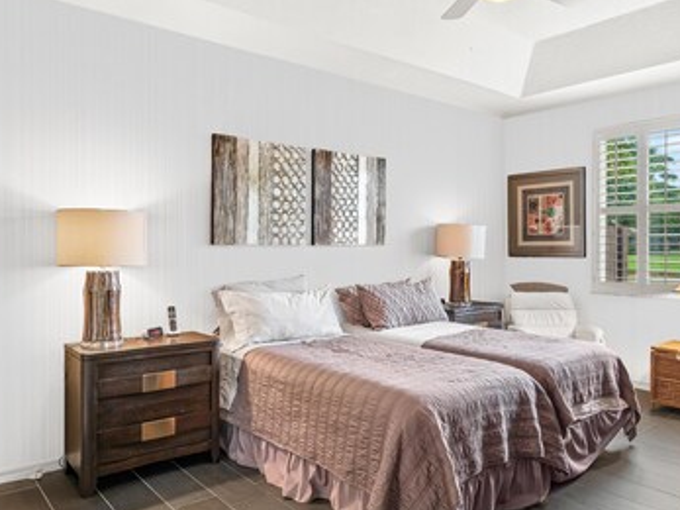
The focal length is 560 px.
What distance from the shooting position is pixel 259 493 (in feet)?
9.73

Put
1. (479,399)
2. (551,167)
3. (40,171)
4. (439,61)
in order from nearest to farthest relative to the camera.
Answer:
1. (479,399)
2. (40,171)
3. (439,61)
4. (551,167)

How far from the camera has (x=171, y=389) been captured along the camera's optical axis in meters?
3.24

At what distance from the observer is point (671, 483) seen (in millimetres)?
2907

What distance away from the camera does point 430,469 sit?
91.3 inches

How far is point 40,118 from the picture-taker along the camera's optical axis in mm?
3259

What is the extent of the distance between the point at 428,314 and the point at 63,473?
264cm

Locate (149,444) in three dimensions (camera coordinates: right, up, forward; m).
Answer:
(-1.03, -1.03, 3.17)

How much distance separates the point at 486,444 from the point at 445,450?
1.10ft

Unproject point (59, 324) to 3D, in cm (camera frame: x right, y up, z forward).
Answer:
(-160, -40, 336)

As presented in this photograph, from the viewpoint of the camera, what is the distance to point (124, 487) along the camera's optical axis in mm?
3077

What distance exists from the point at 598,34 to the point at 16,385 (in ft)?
14.9

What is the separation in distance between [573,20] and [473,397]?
3043 mm

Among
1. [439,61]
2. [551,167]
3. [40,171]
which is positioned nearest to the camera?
[40,171]

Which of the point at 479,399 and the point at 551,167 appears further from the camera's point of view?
the point at 551,167

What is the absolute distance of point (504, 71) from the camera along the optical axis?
469 centimetres

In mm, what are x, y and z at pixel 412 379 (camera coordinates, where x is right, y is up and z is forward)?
(357, -598, 2695)

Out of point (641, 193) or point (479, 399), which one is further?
point (641, 193)

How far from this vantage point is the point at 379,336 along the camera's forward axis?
3.92 m

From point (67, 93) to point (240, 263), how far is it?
4.88 ft

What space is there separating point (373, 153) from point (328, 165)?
0.52 metres

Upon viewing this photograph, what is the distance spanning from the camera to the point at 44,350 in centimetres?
330

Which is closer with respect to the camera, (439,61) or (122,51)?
(122,51)
